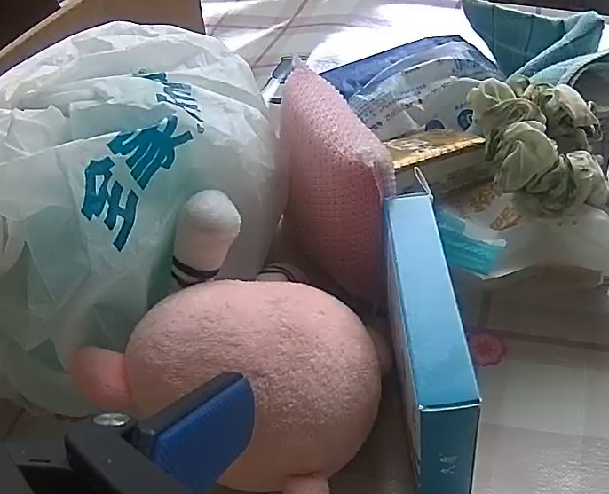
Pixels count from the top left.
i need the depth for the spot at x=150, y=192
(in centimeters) I'd estimate 24.4cm.
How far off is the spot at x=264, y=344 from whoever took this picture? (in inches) Close to 8.9in.
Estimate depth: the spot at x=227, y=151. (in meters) Maybe 0.269m.
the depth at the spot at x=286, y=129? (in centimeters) Around 32.3cm.
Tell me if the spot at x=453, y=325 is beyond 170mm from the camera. Yes
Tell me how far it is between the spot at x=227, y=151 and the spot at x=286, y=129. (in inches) Estimated: 2.4in.
